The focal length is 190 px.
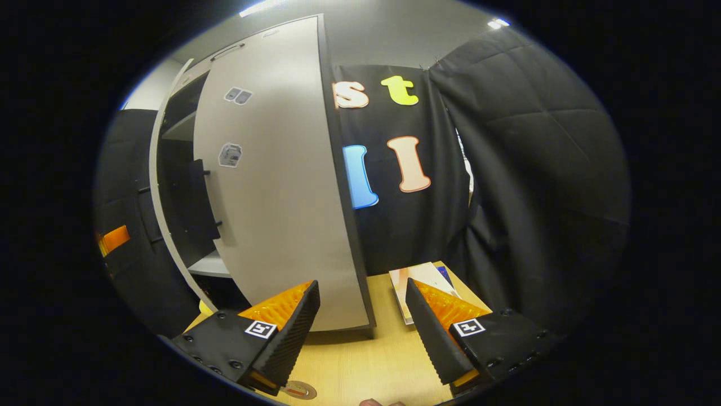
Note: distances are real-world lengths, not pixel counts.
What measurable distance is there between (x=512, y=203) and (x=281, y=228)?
2.688 feet

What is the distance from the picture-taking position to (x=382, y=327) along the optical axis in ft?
1.476

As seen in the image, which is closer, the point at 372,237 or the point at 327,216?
the point at 327,216

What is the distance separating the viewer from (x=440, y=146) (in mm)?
844

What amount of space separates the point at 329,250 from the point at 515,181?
75.5 cm

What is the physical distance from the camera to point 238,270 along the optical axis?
0.822ft

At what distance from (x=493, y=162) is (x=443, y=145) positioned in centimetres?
30.5

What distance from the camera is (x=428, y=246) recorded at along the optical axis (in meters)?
0.870

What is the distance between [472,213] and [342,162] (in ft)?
2.836

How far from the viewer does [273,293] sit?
28.2 cm

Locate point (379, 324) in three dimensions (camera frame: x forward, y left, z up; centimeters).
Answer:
(46.6, -5.6, -43.5)

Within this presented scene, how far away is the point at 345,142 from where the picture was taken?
2.524 feet

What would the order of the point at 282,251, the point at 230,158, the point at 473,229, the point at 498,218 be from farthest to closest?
the point at 473,229 > the point at 498,218 > the point at 282,251 > the point at 230,158

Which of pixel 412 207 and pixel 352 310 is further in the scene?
pixel 412 207

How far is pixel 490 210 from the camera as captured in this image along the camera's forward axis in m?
0.703

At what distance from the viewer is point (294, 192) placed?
0.252 meters

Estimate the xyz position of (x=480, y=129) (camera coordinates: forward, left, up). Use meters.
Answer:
(0.636, -0.560, 0.417)

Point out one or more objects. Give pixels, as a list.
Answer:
- small round disc (298, 389)
- wooden tabletop (360, 361)
